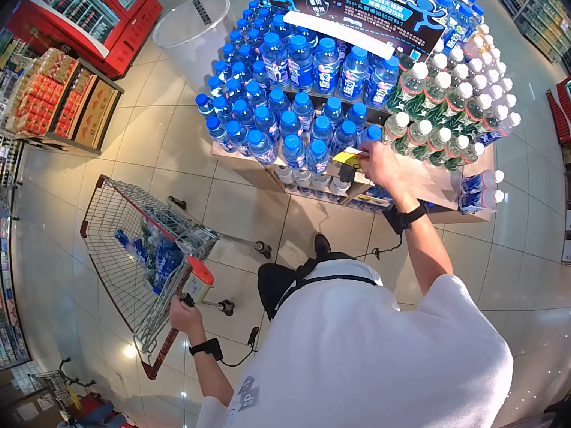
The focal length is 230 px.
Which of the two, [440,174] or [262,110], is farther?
[440,174]

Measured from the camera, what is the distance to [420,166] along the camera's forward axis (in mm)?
737

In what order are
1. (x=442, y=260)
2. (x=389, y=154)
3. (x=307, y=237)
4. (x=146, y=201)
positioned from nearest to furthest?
(x=442, y=260) < (x=389, y=154) < (x=146, y=201) < (x=307, y=237)

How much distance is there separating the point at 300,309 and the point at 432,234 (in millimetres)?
304

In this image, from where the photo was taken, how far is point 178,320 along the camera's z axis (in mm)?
541

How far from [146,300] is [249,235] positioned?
81.2 centimetres

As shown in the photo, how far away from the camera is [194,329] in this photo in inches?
20.83

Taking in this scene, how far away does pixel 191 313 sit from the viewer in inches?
21.43

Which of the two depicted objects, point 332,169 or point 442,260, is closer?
point 442,260

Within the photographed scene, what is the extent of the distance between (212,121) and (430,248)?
0.652 m

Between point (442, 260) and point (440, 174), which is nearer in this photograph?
point (442, 260)

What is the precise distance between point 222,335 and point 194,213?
2.891 ft

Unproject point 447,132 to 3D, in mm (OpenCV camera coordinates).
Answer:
(473, -237, 517)

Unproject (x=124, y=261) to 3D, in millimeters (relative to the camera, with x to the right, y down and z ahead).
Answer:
(-879, 258, 1015)

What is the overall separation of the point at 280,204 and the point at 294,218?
0.443 feet

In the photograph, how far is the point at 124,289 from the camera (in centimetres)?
86.0

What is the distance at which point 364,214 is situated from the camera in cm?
146.6

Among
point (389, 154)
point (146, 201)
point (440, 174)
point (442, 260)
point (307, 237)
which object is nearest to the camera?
point (442, 260)

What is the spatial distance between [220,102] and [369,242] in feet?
3.996

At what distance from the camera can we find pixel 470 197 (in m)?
0.628

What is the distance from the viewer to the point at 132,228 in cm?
113.1

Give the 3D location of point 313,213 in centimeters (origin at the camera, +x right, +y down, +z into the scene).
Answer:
(18.5, -0.2, 150.2)

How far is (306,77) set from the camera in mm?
580
